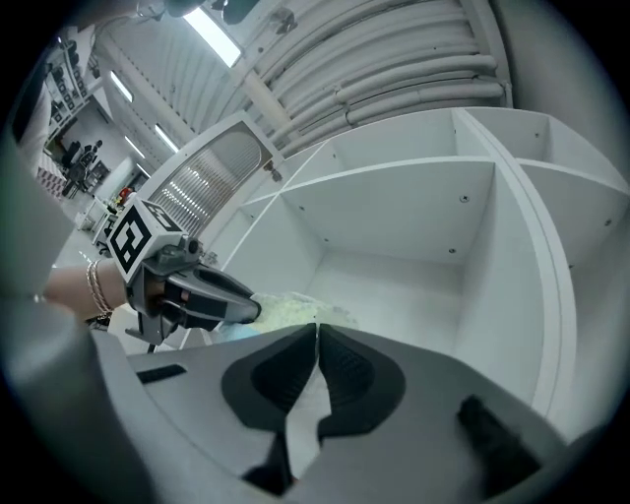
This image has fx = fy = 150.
Input: What distance separates the spot at (275,321) from the camera in cm?
Output: 14.8 centimetres
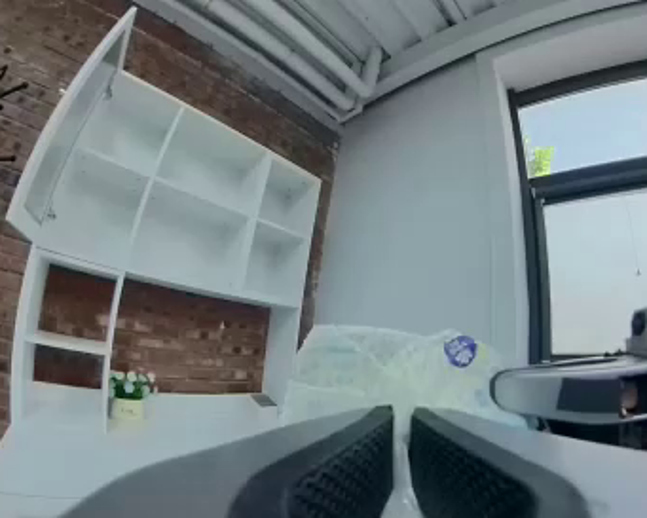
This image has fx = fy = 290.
Input: What distance separates the spot at (332,114) from the camera in cm?
Output: 183.5 centimetres
